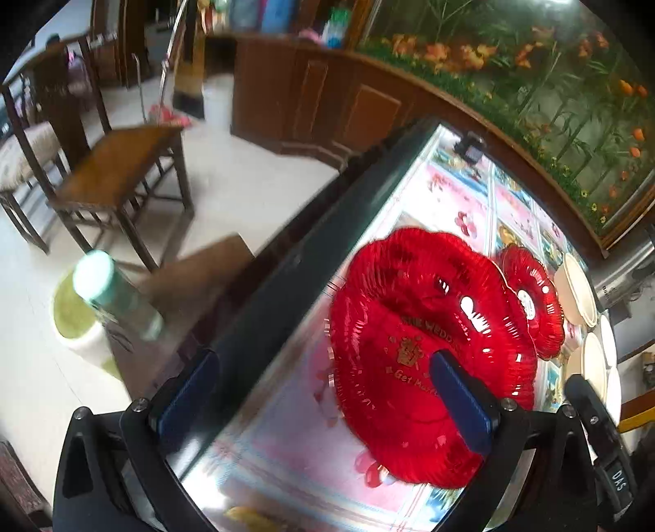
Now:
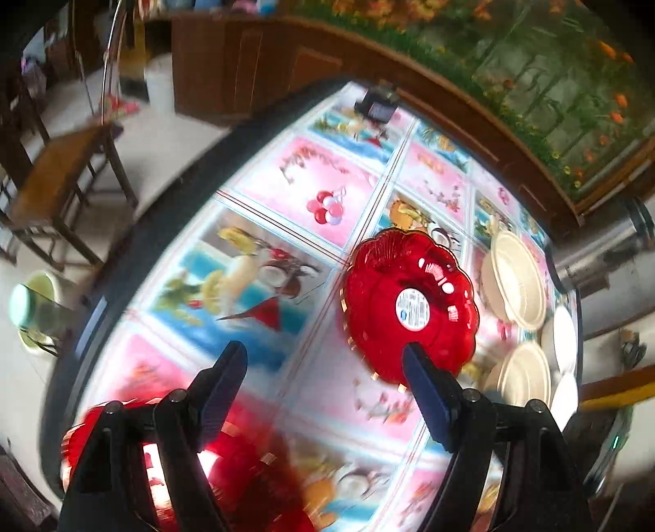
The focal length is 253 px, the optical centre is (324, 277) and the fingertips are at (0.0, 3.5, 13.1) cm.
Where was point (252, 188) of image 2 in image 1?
[415, 200]
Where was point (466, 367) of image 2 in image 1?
[559, 352]
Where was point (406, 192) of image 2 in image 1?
[504, 221]
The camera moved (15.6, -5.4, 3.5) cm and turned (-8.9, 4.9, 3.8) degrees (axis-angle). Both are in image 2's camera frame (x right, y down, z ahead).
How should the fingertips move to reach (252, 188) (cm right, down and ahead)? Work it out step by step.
Same point in image 1: (415, 200)
Lens distortion: too large to triangulate
Depth by eye ≈ 24.4 cm
Right of the camera ≈ -7.4 cm
Down from the camera ≈ -9.2 cm
Offset = (right, down, depth) - fingertips = (-7.4, -9.2, 24.4) - (0.0, 3.5, 13.1) = (-7.4, -12.7, 11.3) cm
Would closing now pinch that exact spot? no
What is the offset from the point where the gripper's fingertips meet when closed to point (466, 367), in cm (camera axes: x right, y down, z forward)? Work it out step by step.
Same point in image 1: (559, 352)
Lens distortion: too large to triangulate
Depth by eye ≈ 24.0 cm
Right of the camera ≈ 16.1 cm
Down from the camera ≈ 10.2 cm
Offset = (right, down, depth) - fingertips = (16.1, 10.2, 24.0) - (0.0, 3.5, 13.1) = (16.1, 6.7, 10.9) cm
Would closing now pinch that exact spot? no
